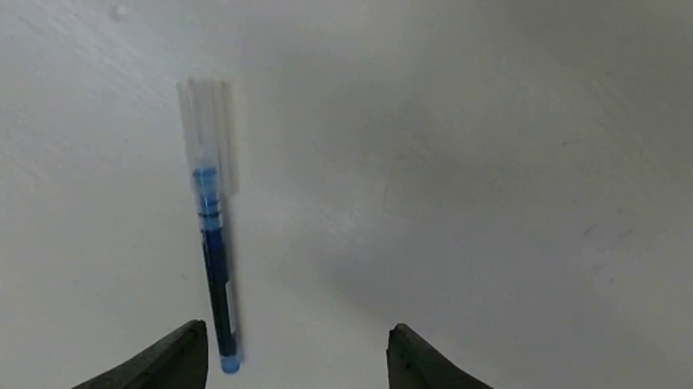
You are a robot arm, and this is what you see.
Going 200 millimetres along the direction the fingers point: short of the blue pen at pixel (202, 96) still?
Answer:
no
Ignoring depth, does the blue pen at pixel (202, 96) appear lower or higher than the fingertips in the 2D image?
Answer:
In the 2D image, the blue pen at pixel (202, 96) appears higher than the fingertips.
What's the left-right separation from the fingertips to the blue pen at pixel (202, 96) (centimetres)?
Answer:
Probably 3.4 centimetres to the left.
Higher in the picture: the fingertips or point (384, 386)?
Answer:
In the picture, the fingertips appear higher than point (384, 386).
